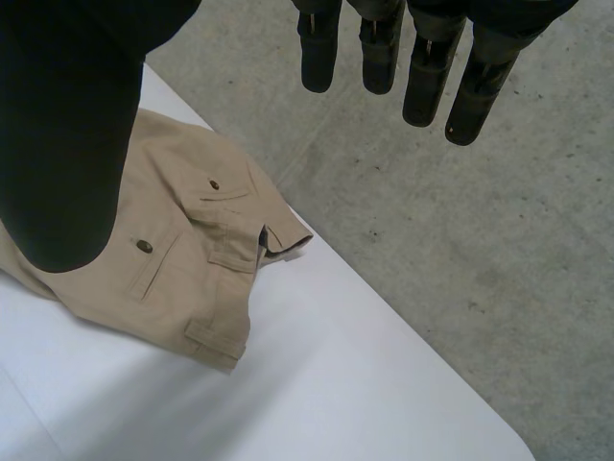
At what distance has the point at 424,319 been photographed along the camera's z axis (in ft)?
2.18

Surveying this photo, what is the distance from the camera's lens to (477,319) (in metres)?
0.63

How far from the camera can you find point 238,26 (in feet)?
2.42

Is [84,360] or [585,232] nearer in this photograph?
[84,360]

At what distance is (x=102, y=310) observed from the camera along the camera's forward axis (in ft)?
0.95

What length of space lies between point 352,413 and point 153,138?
15.84 inches

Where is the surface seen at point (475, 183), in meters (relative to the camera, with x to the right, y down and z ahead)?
(0.274, -0.069, 0.601)

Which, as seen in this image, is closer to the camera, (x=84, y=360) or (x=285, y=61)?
(x=84, y=360)

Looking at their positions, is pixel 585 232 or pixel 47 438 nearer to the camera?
pixel 47 438

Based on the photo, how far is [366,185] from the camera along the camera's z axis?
2.217 feet

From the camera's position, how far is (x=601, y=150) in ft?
1.73

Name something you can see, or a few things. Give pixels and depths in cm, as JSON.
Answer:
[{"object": "buttoned back pockets", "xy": [168, 259], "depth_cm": 36.0}]

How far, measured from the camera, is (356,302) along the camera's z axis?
0.61 m

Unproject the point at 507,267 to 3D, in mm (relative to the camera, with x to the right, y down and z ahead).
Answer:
(324, 64, 599)

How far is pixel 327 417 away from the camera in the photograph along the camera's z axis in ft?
1.22

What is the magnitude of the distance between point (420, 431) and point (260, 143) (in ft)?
1.84

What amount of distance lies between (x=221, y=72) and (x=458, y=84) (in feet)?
1.50

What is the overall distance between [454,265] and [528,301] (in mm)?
122
